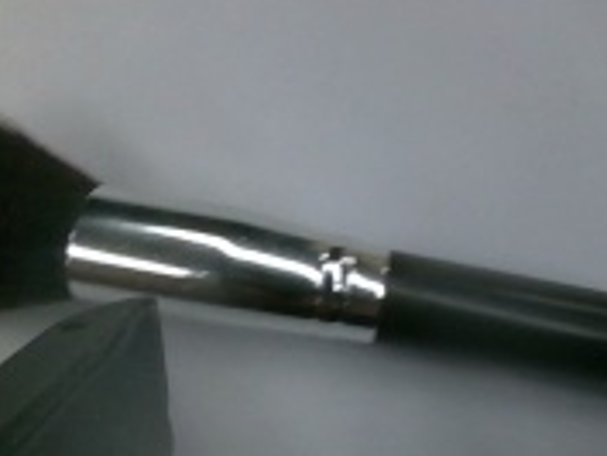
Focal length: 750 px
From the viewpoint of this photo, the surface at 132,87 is 16 centimeters away.
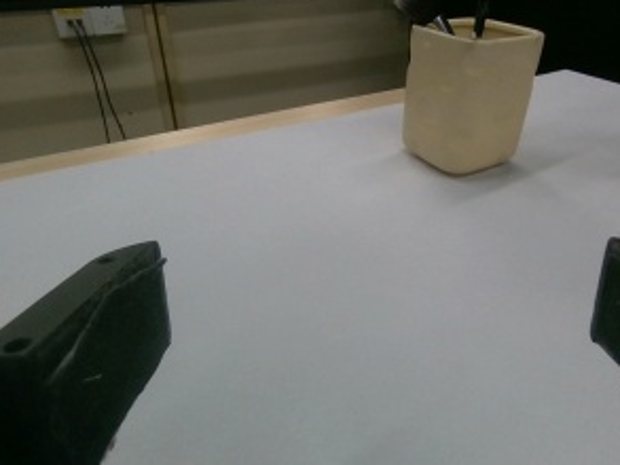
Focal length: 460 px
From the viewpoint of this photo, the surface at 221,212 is 34 centimeters away.
